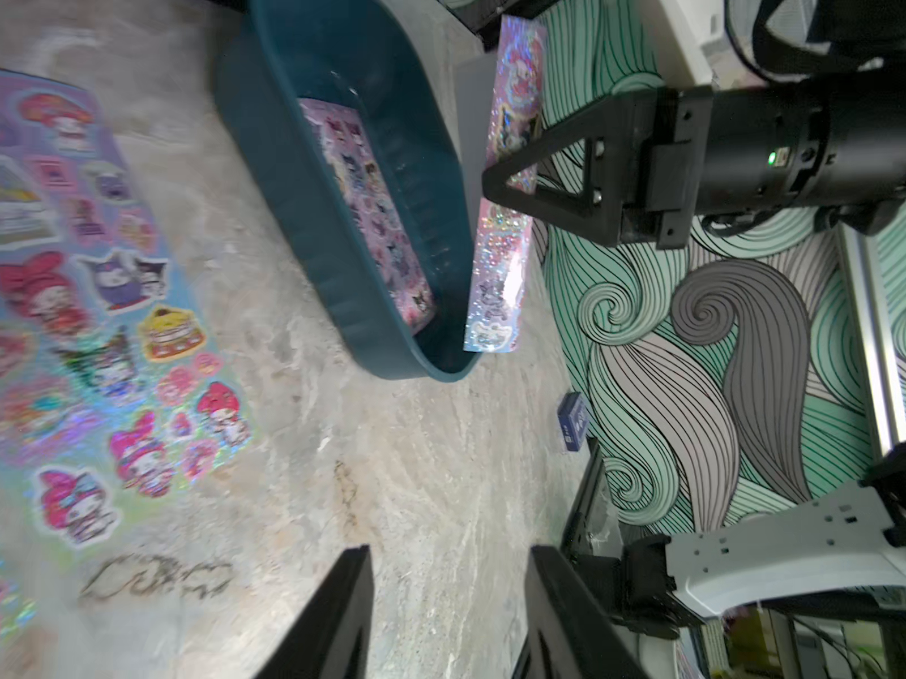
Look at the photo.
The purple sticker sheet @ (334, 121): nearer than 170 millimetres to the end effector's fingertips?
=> Nope.
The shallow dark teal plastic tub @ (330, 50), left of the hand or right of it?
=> Left.
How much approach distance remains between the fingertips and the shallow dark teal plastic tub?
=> 288 millimetres.
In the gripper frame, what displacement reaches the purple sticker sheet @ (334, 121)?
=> Left 90 millimetres; up 101 millimetres; forward 279 millimetres.
